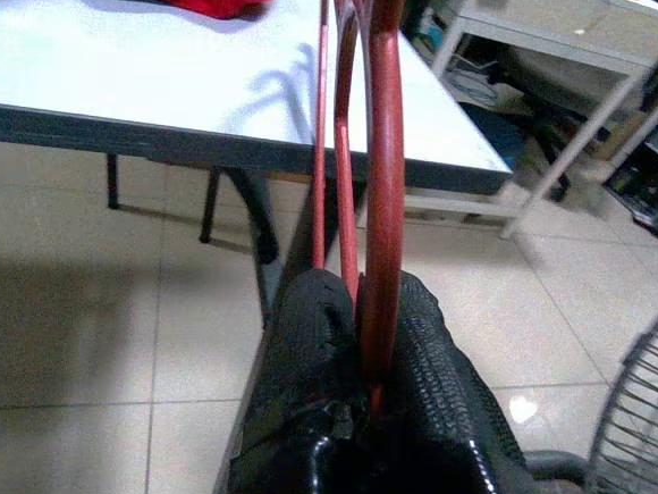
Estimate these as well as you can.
Need to know how much deeper point (522, 28) is than point (232, 107). Answer: Roughly 29.9 inches.
Between point (287, 53) and point (166, 331), what's closest to the camera? Answer: Point (287, 53).
How far is point (431, 135) from me, looking through this camera? Answer: Roughly 9.8 inches.
How far is point (249, 77) from point (522, 28)? Answer: Roughly 37.0 inches.
the camera and point (249, 77) less than 18 inches apart? (Y/N) Answer: Y.
i need the depth for point (61, 86) Answer: Roughly 7.3 inches.
